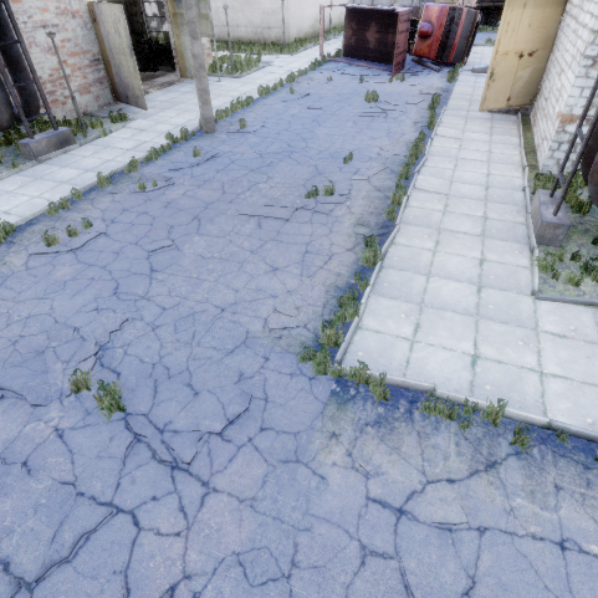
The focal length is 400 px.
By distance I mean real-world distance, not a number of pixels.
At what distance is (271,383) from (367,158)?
9.75 meters

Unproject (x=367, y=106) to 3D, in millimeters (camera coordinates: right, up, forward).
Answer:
(3177, 8887, 18237)

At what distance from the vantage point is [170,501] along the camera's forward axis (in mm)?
4859

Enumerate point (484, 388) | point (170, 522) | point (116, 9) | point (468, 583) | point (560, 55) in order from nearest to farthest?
point (468, 583)
point (170, 522)
point (484, 388)
point (560, 55)
point (116, 9)

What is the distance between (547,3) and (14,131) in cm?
2063

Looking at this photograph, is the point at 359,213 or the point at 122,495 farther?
the point at 359,213

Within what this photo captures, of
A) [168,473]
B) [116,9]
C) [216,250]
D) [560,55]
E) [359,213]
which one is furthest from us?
[116,9]

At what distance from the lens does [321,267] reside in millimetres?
8519

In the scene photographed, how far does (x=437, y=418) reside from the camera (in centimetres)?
563

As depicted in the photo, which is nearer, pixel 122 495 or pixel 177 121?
pixel 122 495

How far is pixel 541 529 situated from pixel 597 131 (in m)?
8.16

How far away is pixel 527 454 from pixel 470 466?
0.82m

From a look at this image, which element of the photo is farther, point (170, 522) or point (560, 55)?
point (560, 55)

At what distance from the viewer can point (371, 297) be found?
25.3 ft

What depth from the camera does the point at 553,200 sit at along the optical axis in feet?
30.9

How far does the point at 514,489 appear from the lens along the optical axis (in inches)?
191

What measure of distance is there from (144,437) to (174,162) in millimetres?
10204

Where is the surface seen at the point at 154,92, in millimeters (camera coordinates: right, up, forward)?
(-7542, 10840, 21008)

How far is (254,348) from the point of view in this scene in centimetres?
676

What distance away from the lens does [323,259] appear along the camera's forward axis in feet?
28.8

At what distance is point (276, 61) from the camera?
27508 mm

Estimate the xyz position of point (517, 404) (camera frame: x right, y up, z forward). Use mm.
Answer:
(3213, -1548, 5767)

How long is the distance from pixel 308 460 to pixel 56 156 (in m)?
14.1
